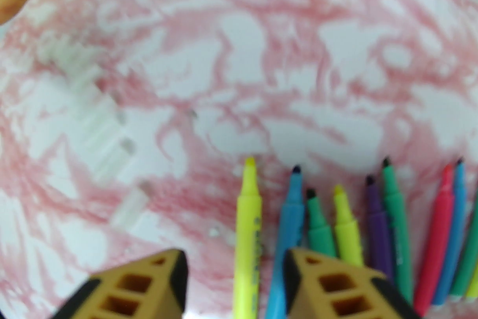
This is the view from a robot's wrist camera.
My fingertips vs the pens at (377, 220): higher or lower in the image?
Lower.
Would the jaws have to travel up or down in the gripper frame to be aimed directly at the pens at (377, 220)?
Down.
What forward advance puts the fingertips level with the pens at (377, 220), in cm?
Approx. 4.3 cm.
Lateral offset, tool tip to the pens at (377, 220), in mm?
88 mm right.
